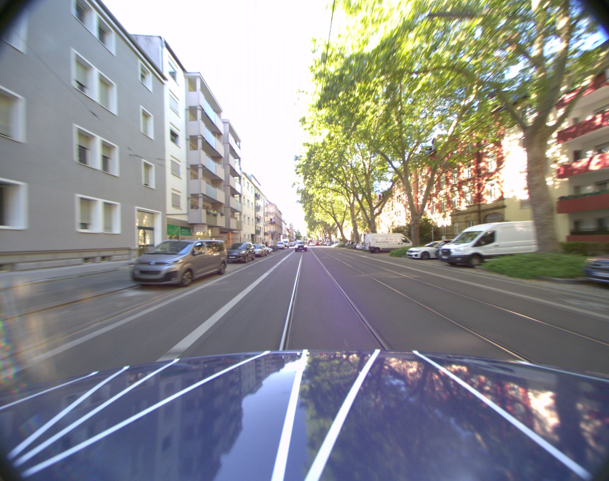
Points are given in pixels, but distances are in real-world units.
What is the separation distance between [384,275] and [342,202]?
2142 inches

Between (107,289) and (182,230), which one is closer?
(107,289)

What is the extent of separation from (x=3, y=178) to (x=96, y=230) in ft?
12.6

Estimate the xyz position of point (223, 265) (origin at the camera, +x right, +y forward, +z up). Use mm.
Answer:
(-4494, 11743, -1244)

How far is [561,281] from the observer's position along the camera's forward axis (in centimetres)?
757

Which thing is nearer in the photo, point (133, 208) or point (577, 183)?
point (133, 208)

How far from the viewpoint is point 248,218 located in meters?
41.6

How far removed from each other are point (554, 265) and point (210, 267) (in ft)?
46.4

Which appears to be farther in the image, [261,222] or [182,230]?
[261,222]

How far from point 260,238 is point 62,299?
150 ft

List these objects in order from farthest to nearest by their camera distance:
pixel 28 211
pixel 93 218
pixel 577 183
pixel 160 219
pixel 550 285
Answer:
pixel 577 183
pixel 160 219
pixel 93 218
pixel 28 211
pixel 550 285

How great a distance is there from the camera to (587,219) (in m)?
16.8

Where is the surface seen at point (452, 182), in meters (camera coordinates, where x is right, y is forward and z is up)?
(20.59, 29.92, 8.44)

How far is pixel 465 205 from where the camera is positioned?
2765 cm

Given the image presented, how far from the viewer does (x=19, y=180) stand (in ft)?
26.6

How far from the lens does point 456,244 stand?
496 inches

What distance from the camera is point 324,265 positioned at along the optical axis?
13.9 metres

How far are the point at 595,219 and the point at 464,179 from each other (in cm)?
1295

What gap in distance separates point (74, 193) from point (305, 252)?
24.1 m

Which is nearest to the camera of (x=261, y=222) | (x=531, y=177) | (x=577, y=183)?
(x=531, y=177)

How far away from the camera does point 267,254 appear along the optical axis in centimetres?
2652

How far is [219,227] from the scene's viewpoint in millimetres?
25406

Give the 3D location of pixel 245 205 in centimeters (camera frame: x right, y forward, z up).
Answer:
(-1104, 3950, 687)
